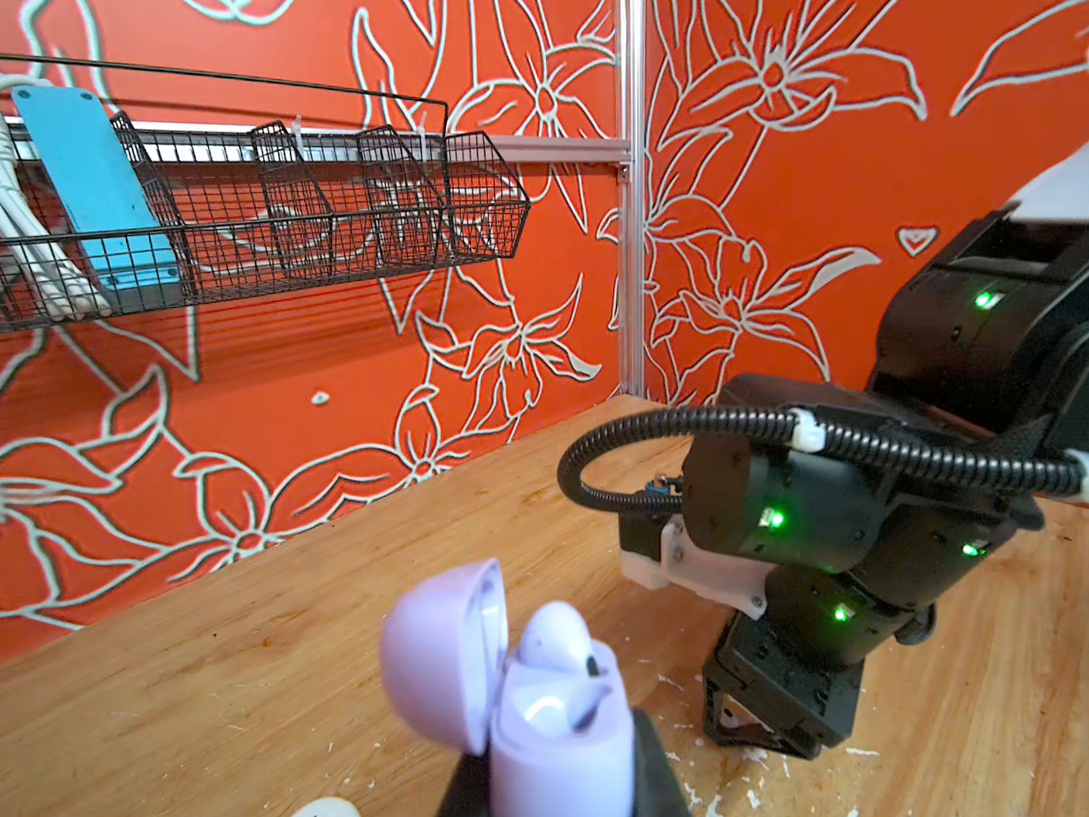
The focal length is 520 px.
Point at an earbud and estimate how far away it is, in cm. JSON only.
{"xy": [556, 637], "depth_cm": 8.9}
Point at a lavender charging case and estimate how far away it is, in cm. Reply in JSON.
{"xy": [551, 720], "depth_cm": 7.4}
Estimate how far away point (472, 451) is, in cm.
81.9
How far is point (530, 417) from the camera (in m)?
0.89
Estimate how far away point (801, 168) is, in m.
0.73
